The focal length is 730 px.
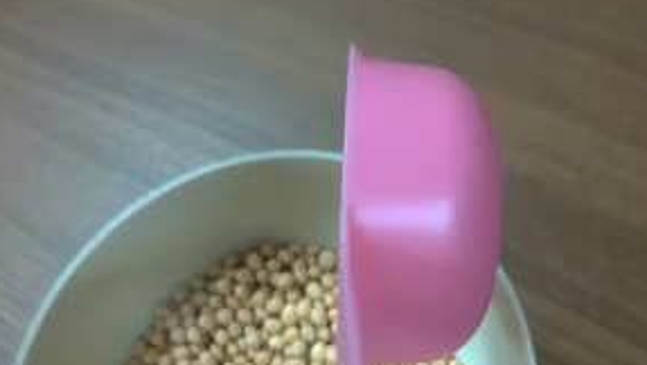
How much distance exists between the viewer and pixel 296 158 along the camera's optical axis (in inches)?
10.36

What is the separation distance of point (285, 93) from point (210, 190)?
153 millimetres

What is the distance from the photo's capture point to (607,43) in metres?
0.382

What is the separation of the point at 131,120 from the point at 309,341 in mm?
204

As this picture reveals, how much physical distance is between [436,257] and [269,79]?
0.319 m

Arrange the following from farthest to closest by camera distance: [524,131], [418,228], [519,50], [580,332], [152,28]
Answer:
[152,28]
[519,50]
[524,131]
[580,332]
[418,228]

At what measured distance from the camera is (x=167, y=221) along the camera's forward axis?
0.896ft

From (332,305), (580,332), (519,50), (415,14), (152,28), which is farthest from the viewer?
(152,28)

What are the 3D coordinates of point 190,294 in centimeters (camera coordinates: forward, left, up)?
(29.3, 5.2, -4.4)

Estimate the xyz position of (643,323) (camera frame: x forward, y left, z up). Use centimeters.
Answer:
(30.7, -13.9, -6.1)

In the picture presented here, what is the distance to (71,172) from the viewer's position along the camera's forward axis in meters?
0.419

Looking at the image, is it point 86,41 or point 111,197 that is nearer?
point 111,197

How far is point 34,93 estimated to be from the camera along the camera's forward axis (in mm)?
457

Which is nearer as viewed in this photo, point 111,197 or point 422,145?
point 422,145

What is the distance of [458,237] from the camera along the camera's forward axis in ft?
0.376

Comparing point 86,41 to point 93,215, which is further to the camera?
point 86,41

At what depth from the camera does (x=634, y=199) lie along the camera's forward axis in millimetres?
335

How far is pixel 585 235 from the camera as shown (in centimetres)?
33.2

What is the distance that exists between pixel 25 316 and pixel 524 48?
29.5 centimetres

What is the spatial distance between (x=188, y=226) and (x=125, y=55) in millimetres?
214

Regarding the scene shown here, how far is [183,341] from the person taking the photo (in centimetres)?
28.5

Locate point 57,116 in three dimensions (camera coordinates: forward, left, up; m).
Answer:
(0.443, 0.156, 0.039)
